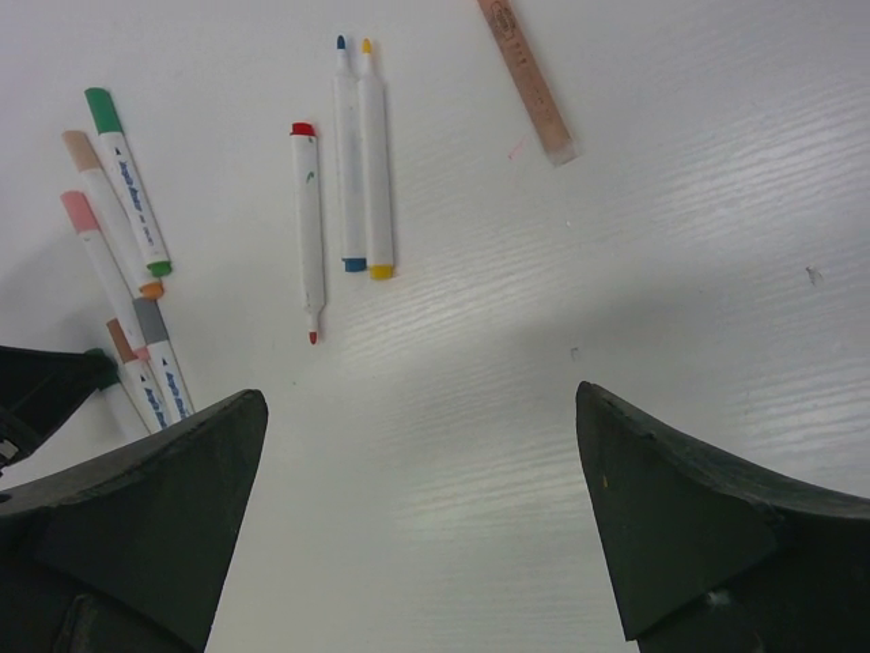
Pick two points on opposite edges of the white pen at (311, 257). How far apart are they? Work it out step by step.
Real size ≈ 11.1 cm
Edges: (302, 122), (317, 341)
Size in the image = sqrt((317 - 302)^2 + (341 - 122)^2) = 220 px
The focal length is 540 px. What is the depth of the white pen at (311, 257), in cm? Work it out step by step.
Depth = focal length * real size / size in the image = 540 * 11.1 / 220 = 27.2 cm
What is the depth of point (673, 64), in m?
0.203
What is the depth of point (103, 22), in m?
0.322
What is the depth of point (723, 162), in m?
0.200
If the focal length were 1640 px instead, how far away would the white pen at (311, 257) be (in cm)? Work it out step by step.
Depth = focal length * real size / size in the image = 1640 * 11.1 / 220 = 82.7 cm
